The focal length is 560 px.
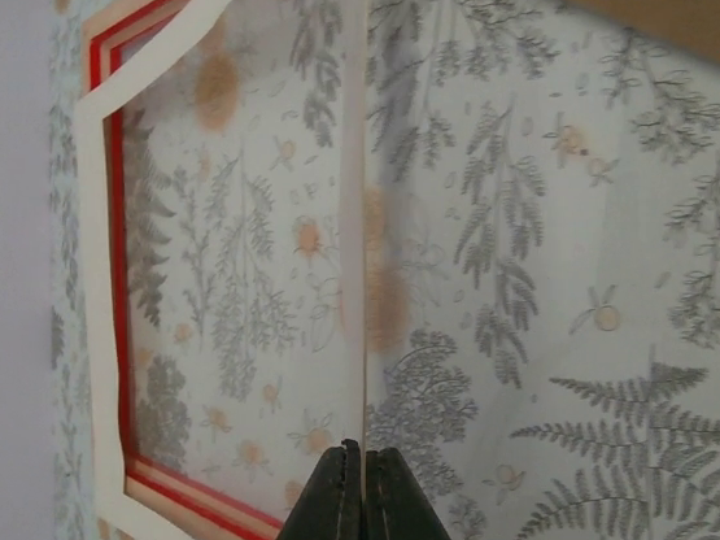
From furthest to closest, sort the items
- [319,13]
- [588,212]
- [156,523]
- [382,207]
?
[156,523] > [319,13] > [382,207] > [588,212]

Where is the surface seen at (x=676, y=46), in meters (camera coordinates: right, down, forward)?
(0.099, -0.070, 0.176)

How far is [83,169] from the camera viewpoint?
435 millimetres

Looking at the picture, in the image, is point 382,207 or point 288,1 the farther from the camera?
point 288,1

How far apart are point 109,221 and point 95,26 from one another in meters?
0.14

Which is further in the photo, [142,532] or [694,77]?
[142,532]

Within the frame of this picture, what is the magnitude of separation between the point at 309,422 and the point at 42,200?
0.37 meters

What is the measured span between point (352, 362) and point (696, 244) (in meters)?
0.15

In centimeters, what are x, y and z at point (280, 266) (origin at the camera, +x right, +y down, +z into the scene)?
(-4.3, -0.2, 30.1)

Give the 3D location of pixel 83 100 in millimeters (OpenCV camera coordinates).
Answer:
(-206, -126, 414)

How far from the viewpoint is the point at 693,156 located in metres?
0.17

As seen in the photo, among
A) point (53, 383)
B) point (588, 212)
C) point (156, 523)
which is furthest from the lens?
point (53, 383)

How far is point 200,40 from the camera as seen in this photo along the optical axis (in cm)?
34.7

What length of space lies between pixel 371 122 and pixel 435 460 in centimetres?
15.2

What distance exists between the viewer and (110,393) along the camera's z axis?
41.9cm

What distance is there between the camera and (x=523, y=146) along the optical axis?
0.691 ft

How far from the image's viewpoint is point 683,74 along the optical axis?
0.17 meters

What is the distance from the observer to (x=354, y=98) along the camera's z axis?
0.26 metres

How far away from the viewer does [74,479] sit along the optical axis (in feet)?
1.59

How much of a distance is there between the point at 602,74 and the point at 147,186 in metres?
0.31

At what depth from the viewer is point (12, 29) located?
1.597ft

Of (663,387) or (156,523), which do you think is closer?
(663,387)

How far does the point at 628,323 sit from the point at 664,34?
0.09 m
